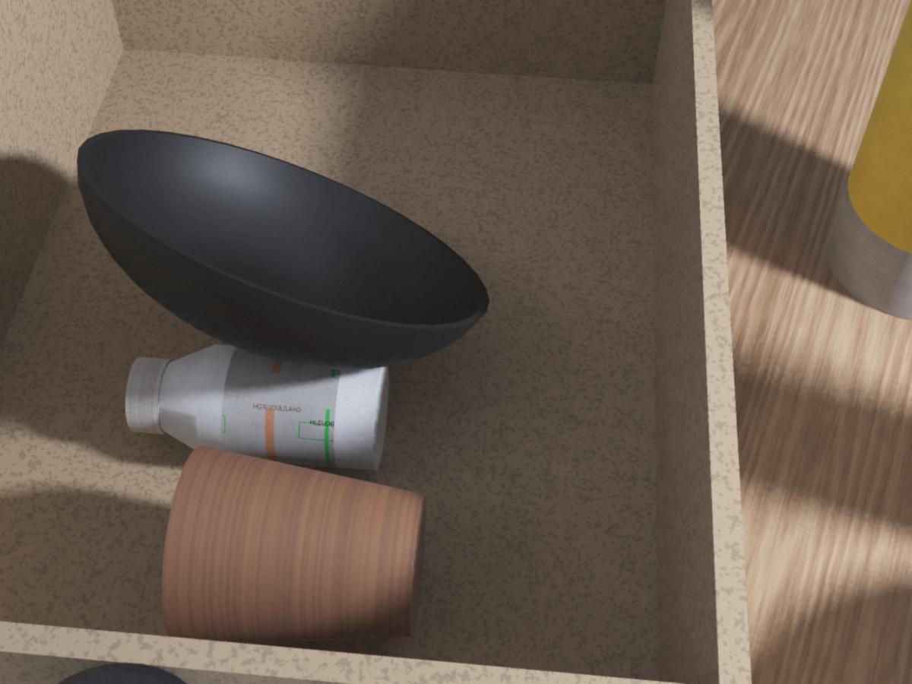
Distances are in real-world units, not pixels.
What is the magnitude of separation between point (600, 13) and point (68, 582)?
369mm

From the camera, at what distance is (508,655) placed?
1.483ft

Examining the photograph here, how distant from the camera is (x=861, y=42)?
0.680 m

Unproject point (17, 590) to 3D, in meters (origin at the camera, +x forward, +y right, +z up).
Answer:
(0.467, -0.165, -0.093)

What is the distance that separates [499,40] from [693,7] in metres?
0.157

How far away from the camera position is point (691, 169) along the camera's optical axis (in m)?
0.462

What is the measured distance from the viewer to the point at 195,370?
1.568 feet

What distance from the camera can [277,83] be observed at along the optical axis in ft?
2.133

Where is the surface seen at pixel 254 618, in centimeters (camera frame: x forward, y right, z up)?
(41.2, -6.7, -9.2)

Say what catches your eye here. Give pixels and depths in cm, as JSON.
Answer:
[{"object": "bowl", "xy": [275, 251], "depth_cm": 53.8}, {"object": "cup", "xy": [289, 553], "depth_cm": 40.8}]

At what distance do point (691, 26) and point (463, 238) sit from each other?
0.147 metres

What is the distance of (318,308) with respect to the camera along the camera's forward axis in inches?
15.99

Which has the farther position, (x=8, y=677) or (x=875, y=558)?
(x=875, y=558)

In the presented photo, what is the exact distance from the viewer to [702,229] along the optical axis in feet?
1.394

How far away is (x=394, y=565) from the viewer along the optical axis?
1.347 feet

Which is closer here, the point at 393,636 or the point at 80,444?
the point at 393,636

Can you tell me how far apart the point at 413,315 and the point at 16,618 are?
192mm

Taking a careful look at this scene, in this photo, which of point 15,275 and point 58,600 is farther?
point 15,275
